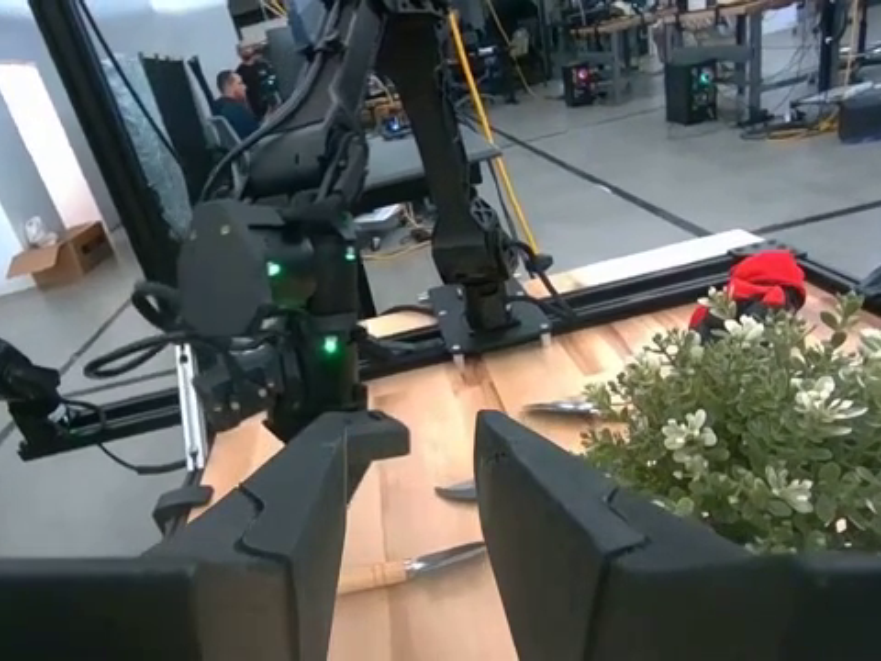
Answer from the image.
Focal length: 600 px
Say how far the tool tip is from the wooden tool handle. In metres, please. 0.397m
